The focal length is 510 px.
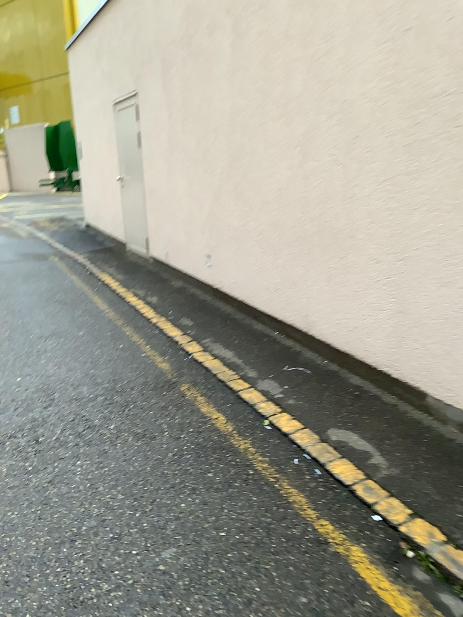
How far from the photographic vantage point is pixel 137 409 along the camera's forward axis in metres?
2.99

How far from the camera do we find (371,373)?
319 cm

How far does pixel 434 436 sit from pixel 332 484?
65 cm

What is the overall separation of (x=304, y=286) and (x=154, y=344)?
1.26m

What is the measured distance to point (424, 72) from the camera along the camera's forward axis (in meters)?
2.49

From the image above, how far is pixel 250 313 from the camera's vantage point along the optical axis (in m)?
4.54

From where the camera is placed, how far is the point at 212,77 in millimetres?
4535

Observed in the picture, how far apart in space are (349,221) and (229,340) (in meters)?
1.40

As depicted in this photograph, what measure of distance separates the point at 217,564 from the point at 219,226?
3.36 meters

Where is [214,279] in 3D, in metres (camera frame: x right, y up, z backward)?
(-0.15, 0.22, -4.98)

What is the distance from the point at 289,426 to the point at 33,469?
4.27 feet

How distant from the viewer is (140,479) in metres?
2.33

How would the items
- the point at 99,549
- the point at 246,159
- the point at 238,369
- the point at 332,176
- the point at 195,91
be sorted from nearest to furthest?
the point at 99,549 → the point at 332,176 → the point at 238,369 → the point at 246,159 → the point at 195,91

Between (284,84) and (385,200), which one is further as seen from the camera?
(284,84)

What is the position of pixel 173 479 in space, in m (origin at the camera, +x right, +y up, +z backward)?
(-0.26, -0.81, -2.34)

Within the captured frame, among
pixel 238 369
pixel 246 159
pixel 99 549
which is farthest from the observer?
pixel 246 159

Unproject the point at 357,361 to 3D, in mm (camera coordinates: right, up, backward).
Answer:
(813, -385, -3293)

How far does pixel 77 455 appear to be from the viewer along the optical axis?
8.22 feet

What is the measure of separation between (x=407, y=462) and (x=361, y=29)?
2297mm

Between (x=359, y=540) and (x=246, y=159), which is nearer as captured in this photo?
(x=359, y=540)

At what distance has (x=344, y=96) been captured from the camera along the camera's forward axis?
119 inches

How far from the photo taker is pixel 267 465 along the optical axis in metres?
2.45

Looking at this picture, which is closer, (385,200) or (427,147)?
(427,147)
